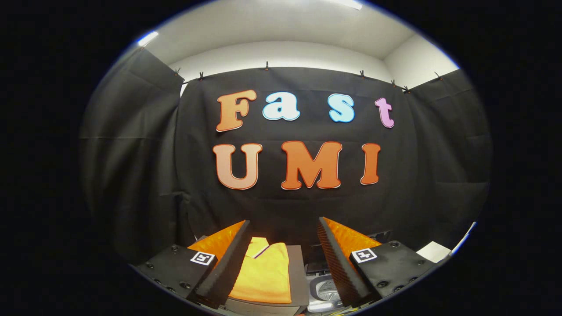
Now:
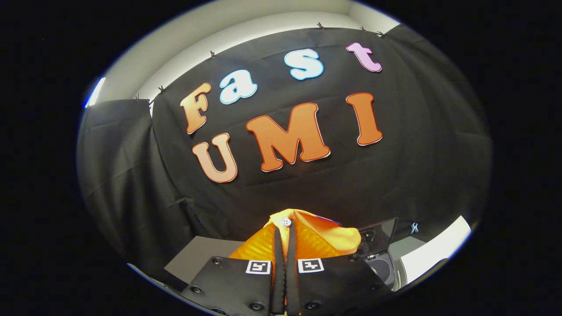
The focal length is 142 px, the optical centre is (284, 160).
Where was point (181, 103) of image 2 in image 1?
[219, 99]
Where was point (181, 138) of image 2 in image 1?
[203, 131]
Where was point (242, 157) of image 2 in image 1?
[264, 171]
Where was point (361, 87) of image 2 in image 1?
[375, 138]
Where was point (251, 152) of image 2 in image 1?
[277, 168]
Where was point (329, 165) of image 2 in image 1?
[335, 195]
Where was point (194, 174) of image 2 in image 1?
[202, 171]
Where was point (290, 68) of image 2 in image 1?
[330, 109]
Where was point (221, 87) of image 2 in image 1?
[267, 102]
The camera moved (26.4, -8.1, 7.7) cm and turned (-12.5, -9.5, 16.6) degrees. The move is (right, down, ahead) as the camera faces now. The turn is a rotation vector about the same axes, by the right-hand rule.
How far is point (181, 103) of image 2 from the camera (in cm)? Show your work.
Same point in image 1: (219, 99)
Lens distortion: too large to triangulate
Depth by eye ≈ 74.7 cm
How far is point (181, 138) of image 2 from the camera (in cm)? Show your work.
Same point in image 1: (203, 131)
Lens distortion: too large to triangulate
Depth by eye ≈ 80.6 cm
